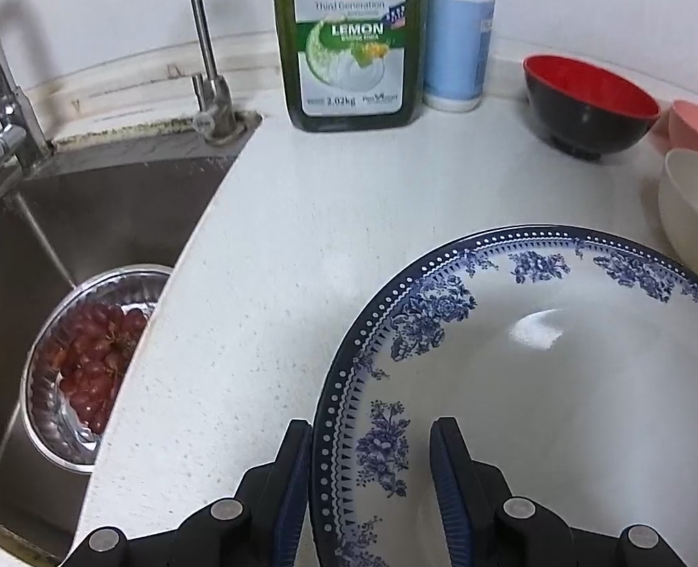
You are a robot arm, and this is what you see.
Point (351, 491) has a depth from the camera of 10.2 cm.
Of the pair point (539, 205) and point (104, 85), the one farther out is point (104, 85).
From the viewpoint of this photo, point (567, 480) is 11.4 cm away.
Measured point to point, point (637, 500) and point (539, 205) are 20.0 cm apart.
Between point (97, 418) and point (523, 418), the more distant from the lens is point (97, 418).
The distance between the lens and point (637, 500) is 10.9 cm.
